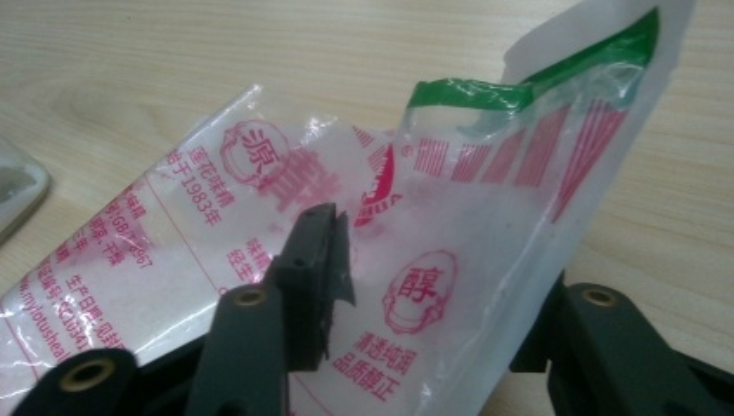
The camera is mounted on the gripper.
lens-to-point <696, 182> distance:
135 mm.
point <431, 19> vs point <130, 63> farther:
Point <130, 63>.
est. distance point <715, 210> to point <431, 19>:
172 mm.
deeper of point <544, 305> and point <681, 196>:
Point <681, 196>.
